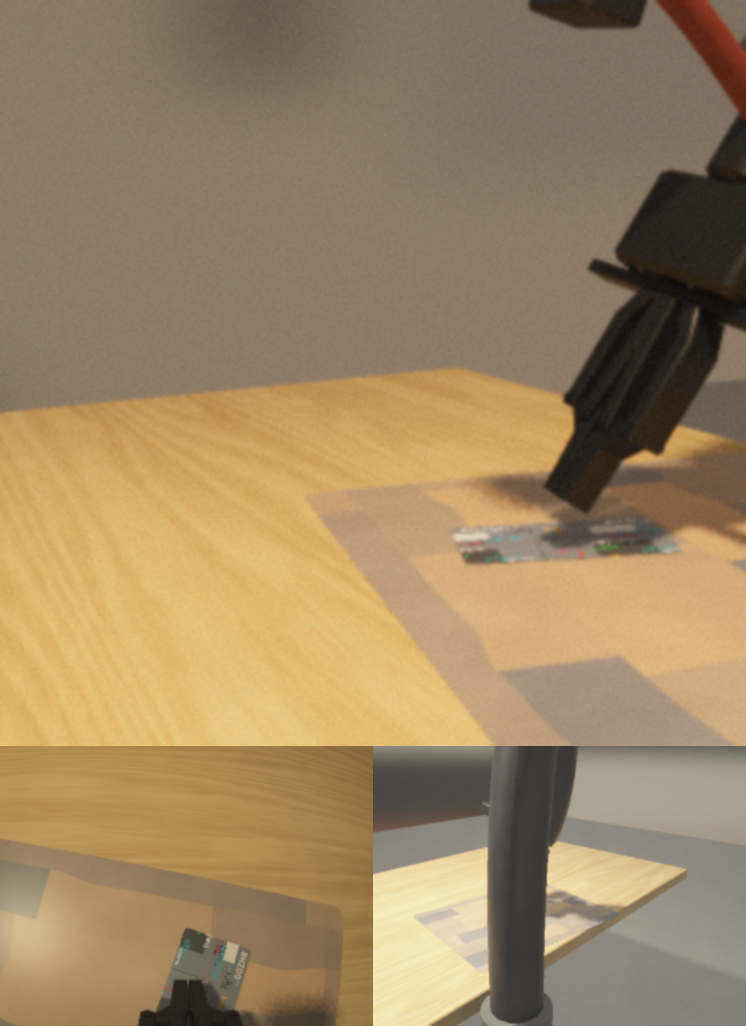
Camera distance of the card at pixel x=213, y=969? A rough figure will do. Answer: Close to 20 centimetres.
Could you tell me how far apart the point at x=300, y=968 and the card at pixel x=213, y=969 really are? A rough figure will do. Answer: Approximately 8 centimetres.
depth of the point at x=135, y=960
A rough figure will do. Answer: Maybe 19 centimetres.
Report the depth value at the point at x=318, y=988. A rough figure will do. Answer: About 21 centimetres.
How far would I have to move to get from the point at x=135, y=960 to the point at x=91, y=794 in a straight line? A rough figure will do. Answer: Approximately 14 centimetres.
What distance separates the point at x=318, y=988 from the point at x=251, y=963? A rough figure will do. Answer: About 7 centimetres.
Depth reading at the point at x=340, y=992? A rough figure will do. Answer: 21 centimetres from the camera.
